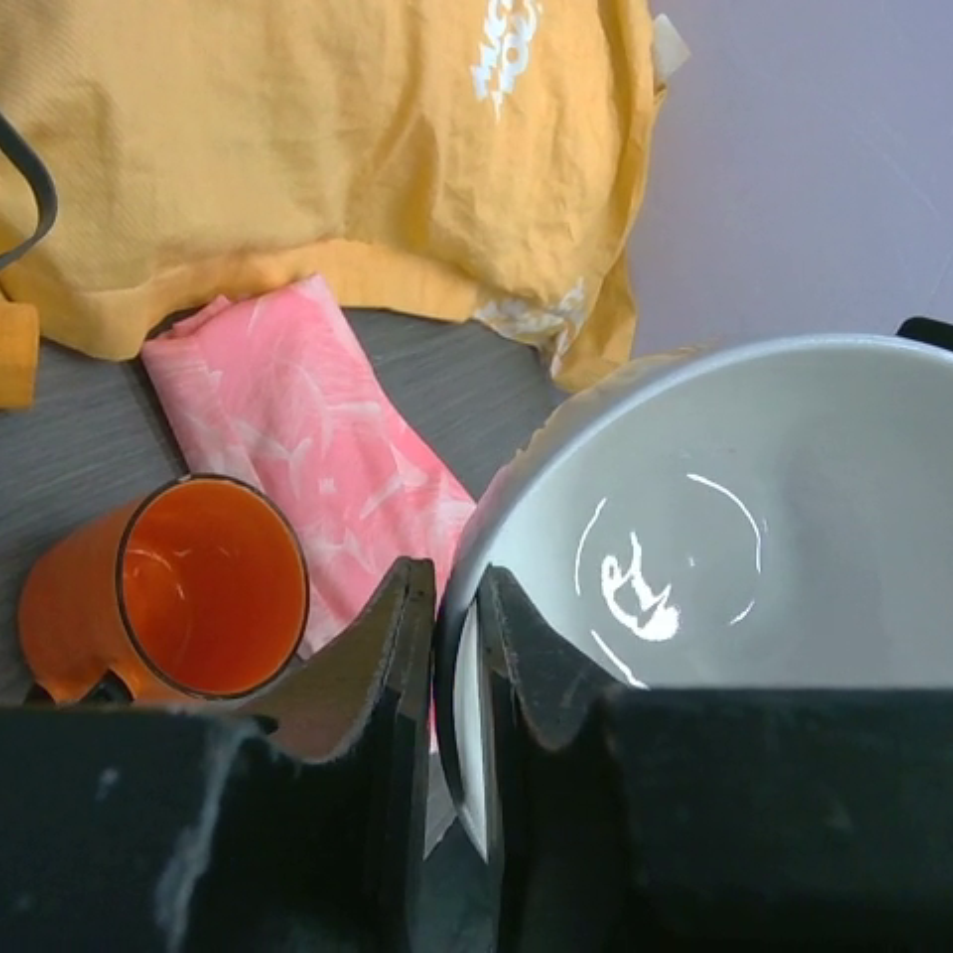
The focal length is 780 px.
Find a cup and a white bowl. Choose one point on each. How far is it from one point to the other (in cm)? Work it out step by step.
Cup: at (171, 600), depth ≈ 36.2 cm
White bowl: at (850, 511), depth ≈ 17.4 cm
Gap in the image plane ≈ 23.0 cm
Depth gap = 36.2 - 17.4 = 18.8 cm
Distance = sqrt(gap in the image plane^2 + depth gap^2) = sqrt(23.0^2 + 18.8^2) = 29.7 cm
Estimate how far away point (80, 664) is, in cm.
28.3
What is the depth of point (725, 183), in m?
0.690
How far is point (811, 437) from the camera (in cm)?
16.7
